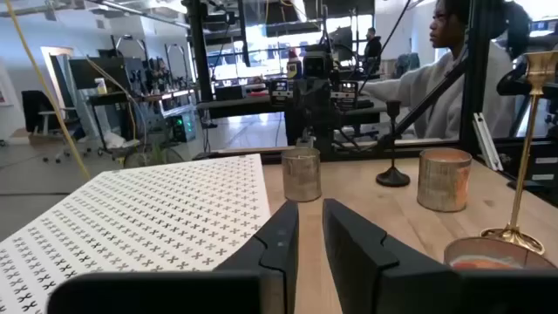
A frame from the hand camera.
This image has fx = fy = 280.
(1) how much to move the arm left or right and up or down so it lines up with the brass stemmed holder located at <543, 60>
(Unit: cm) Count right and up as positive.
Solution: (+26.4, +5.3)
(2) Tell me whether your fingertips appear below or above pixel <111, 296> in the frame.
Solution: above
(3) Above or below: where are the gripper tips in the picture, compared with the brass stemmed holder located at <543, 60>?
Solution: below
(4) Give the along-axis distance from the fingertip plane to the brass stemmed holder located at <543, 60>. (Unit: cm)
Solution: 21.6
